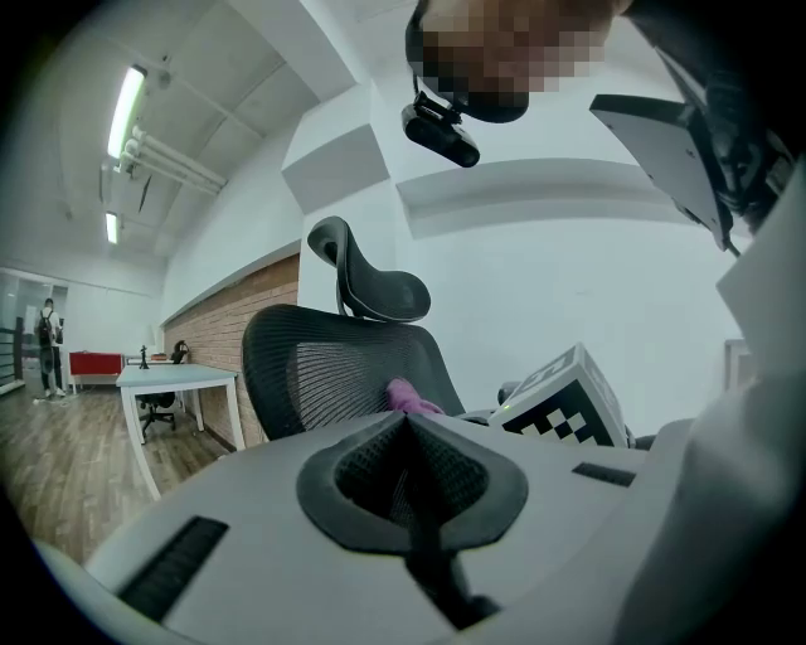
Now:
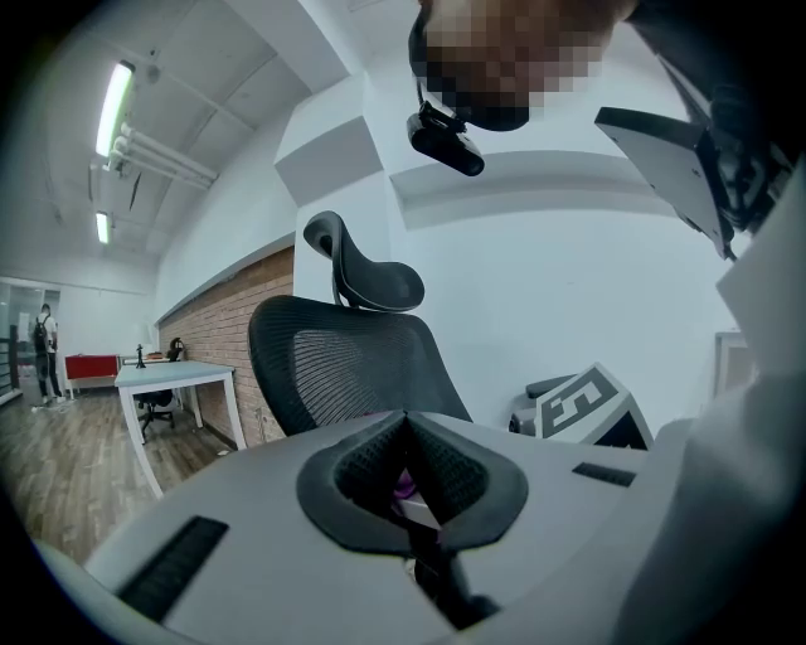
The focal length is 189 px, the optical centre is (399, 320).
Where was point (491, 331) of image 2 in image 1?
[498, 342]
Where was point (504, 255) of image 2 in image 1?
[511, 264]
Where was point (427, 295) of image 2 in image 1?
[433, 306]
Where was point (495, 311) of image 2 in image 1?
[502, 322]
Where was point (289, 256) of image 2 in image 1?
[294, 263]
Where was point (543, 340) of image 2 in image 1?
[551, 352]
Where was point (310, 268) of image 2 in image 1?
[315, 277]
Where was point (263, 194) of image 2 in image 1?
[271, 201]
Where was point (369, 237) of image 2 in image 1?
[375, 245]
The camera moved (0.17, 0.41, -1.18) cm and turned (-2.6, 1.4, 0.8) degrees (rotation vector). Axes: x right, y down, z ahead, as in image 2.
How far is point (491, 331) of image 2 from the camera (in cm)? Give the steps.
Same point in image 1: (498, 342)
Lens distortion: small
Without the rotation = (498, 342) rotated by (2.6, -1.4, -0.8) degrees = (492, 332)
Shift in x = 492 - 491 = 1 px, too small to triangulate
Depth ~ 59.4 cm
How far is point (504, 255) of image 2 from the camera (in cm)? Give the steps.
Same point in image 1: (511, 264)
Lens distortion: too large to triangulate
Depth ~ 58.7 cm
